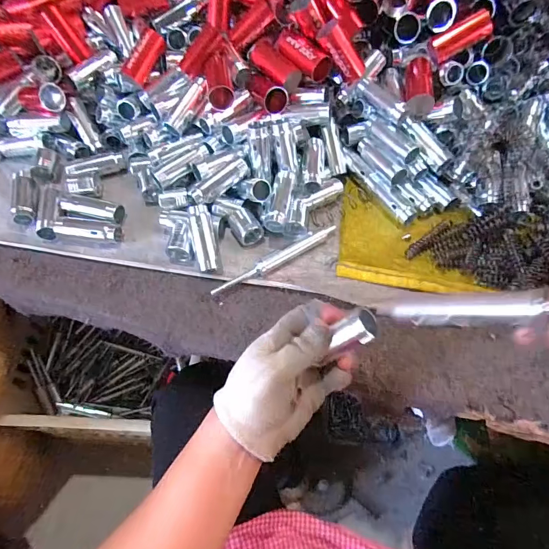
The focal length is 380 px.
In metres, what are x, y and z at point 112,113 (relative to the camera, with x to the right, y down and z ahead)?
(-0.206, -0.205, 0.485)

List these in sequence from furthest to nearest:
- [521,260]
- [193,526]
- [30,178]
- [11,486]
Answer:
1. [11,486]
2. [30,178]
3. [521,260]
4. [193,526]

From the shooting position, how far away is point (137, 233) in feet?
1.459

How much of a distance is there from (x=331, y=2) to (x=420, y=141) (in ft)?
0.604

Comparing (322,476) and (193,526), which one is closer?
(193,526)

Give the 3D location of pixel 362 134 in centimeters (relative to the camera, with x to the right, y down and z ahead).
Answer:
(10.9, -17.3, 47.2)

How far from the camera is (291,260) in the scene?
425 millimetres

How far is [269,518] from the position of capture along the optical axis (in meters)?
0.439

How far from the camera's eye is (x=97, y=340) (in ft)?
2.612

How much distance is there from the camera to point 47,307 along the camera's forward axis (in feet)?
1.353

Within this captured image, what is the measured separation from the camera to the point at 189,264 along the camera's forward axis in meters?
0.420

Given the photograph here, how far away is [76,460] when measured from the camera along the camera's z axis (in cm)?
82.9

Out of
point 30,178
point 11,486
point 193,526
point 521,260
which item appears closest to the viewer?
point 193,526

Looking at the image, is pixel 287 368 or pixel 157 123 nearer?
pixel 287 368

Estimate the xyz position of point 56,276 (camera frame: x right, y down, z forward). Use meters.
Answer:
(-0.240, 0.003, 0.419)

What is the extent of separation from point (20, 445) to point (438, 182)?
33.47 inches

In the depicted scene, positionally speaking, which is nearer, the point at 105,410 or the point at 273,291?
the point at 273,291

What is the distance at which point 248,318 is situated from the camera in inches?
15.45

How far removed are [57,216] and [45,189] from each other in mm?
49

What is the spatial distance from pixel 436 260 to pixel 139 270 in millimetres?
325

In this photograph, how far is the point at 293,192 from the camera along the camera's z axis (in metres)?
0.430

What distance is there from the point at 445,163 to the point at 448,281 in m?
0.138

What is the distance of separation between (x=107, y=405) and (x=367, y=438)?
1.827ft
